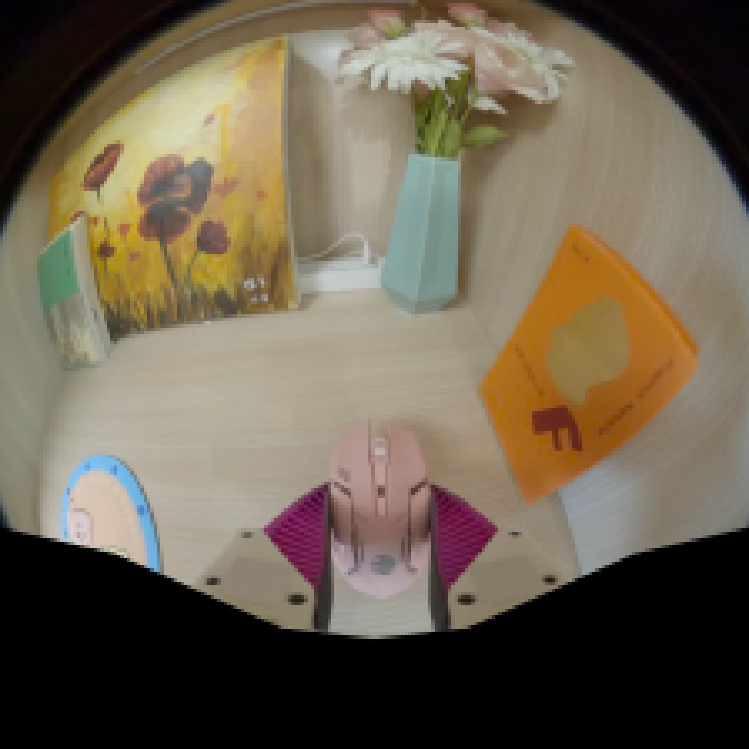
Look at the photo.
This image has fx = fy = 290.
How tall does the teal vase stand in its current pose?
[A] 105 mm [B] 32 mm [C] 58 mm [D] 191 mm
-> [D]
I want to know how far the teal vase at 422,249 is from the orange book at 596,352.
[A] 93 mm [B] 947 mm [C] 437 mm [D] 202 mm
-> [D]
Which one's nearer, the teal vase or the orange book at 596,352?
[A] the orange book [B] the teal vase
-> [A]
